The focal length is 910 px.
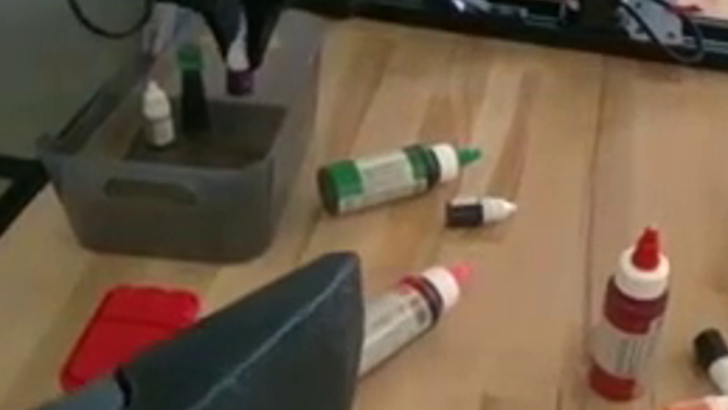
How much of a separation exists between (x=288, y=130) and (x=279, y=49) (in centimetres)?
12.3

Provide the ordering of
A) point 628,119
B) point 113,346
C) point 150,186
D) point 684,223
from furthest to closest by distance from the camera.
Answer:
point 628,119, point 684,223, point 150,186, point 113,346

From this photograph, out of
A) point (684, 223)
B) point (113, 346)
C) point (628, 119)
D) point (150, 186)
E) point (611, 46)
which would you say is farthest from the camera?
point (611, 46)

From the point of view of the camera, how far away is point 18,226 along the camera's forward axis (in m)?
0.650

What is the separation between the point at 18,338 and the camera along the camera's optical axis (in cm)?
57.7

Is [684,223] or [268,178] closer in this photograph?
[268,178]

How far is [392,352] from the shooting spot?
541 mm

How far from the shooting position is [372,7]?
86.6cm

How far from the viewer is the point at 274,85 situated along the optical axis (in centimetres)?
74.0

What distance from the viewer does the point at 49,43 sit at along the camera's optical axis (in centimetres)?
254.9

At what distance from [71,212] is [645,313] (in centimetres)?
35.2

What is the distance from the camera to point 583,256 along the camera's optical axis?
0.619 metres

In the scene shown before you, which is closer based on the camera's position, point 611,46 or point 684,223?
point 684,223

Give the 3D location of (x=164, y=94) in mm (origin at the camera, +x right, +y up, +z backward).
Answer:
(-142, 83, -721)

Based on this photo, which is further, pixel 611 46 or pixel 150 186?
pixel 611 46

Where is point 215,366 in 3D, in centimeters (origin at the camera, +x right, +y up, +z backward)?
(-1.2, -1.3, -8.1)

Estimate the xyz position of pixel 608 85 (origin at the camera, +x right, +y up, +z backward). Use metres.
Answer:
(0.216, 0.105, -0.784)

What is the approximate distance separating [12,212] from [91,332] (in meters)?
0.221

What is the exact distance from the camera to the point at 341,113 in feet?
2.474

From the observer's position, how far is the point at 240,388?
7.9 centimetres

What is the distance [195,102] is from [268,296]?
638 mm

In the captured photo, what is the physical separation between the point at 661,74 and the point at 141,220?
46.6 centimetres
